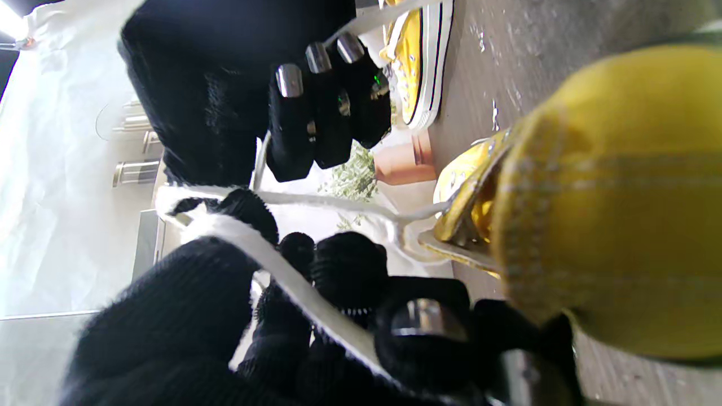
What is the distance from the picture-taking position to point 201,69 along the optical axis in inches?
4.41

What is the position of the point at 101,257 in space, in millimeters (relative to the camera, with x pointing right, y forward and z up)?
(-433, 533, -67)

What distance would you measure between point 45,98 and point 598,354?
1.019 meters

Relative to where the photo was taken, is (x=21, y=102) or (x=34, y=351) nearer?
(x=34, y=351)

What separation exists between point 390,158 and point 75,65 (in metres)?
0.761

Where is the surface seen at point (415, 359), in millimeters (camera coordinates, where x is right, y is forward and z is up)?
(16, 73, -33)

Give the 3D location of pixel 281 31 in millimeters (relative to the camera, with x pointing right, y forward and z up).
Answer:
(-27, 122, 75)

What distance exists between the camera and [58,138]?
63.9 centimetres

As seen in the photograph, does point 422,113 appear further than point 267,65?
Yes

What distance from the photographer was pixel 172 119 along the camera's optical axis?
0.106 meters

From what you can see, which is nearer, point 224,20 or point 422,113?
point 224,20

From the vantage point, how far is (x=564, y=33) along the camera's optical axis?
0.127 metres

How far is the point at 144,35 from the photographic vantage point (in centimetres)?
10.1

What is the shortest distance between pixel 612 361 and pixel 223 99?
0.589 feet

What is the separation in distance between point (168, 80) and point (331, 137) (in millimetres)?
64

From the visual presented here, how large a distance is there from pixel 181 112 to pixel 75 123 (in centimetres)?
76.7

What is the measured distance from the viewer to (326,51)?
134mm

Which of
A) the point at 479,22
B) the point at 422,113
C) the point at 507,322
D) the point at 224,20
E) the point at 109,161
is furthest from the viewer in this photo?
the point at 109,161

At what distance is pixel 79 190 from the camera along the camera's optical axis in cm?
58.6

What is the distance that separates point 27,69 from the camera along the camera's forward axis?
2.341ft

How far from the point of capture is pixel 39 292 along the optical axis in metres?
0.525

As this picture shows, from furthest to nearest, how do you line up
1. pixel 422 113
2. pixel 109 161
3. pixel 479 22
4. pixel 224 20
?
pixel 109 161 → pixel 422 113 → pixel 479 22 → pixel 224 20

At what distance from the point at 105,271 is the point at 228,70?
0.572 m
